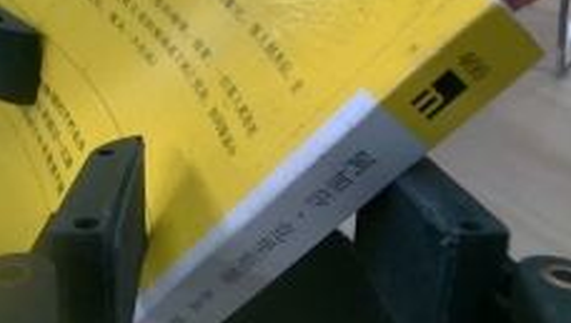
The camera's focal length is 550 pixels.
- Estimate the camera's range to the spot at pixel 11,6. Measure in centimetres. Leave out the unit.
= 14.8
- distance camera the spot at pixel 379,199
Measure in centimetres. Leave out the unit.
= 9.1
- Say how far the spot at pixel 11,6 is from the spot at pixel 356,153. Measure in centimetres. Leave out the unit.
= 11.6
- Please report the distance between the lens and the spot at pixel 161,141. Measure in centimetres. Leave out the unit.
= 11.8
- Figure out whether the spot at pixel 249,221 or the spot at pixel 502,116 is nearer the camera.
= spot at pixel 249,221
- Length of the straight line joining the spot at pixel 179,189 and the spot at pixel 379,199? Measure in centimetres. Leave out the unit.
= 4.0
